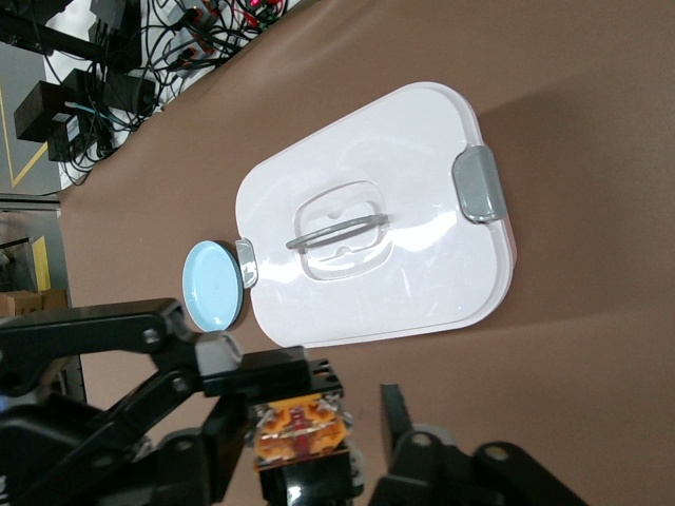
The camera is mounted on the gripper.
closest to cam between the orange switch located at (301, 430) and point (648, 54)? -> The orange switch located at (301, 430)
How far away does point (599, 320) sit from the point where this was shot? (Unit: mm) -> 433 millimeters
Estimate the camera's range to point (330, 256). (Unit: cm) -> 45.3 centimeters
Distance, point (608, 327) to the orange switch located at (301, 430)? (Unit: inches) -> 16.5 inches
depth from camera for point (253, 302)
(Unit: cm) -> 52.4 centimeters
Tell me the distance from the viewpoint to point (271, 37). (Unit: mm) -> 697 millimeters
